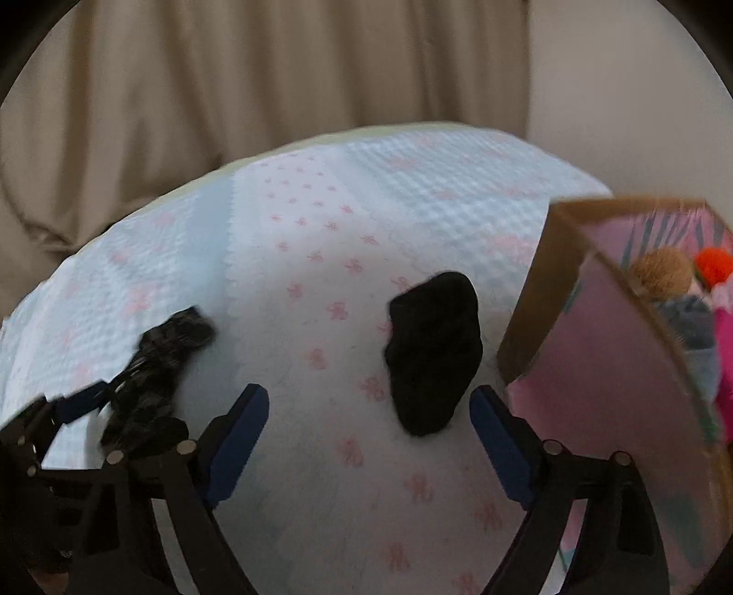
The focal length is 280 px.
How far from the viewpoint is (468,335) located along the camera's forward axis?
0.13 m

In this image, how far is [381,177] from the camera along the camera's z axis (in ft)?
1.00

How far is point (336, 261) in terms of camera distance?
0.696ft

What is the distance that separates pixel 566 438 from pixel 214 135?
69.2cm

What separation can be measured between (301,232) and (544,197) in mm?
273

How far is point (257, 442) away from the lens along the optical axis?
0.422 feet

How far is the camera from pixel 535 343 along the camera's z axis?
102 millimetres

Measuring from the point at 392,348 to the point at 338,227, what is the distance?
14.8cm

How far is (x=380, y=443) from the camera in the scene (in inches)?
4.90

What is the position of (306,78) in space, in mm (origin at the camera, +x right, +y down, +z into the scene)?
(-124, -479, 414)

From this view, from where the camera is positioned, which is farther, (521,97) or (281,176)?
(521,97)

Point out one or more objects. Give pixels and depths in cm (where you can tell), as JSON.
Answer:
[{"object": "pale wall", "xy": [618, 114]}, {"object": "beige curtain", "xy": [228, 92], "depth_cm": 37.2}, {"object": "pink cardboard box", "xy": [609, 366]}]

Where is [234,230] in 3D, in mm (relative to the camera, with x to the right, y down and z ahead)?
(-139, -86, 264)

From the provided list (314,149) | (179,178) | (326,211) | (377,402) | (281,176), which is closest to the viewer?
(377,402)

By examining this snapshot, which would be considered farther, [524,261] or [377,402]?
[524,261]

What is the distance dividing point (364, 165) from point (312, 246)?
182mm

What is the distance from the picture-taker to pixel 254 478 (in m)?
0.12

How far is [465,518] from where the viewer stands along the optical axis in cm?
9.5
